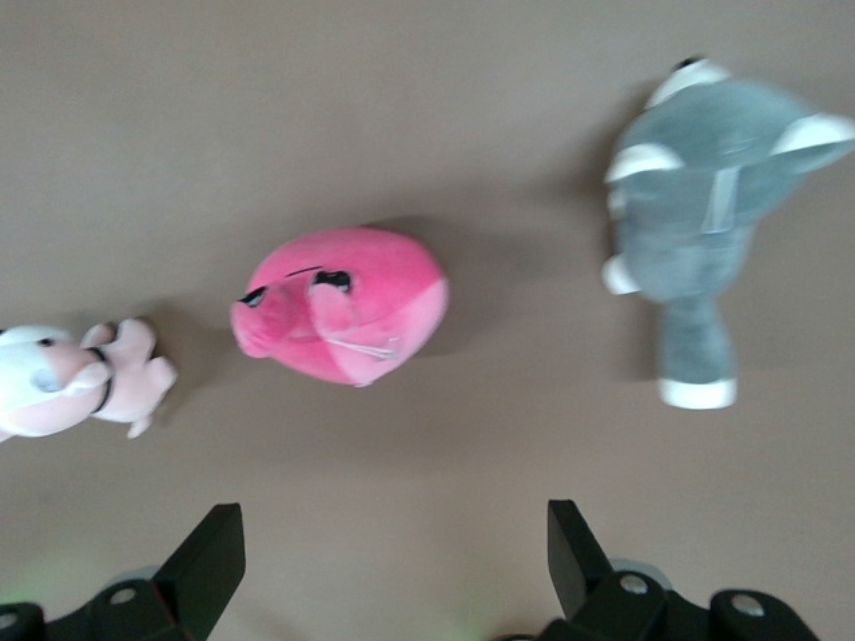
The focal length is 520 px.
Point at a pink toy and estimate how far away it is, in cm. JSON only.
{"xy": [342, 303], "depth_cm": 36.7}
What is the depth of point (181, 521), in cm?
72.5
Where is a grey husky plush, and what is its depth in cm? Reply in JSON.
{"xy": [719, 147], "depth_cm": 32.1}
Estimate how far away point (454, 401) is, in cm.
59.0
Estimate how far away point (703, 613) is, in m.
0.102
